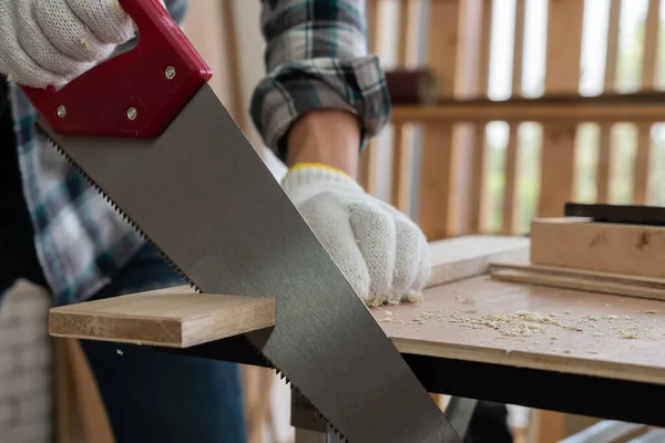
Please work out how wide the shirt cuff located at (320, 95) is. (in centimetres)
Approx. 13.8 cm.
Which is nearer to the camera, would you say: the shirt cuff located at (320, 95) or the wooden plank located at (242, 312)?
The wooden plank.
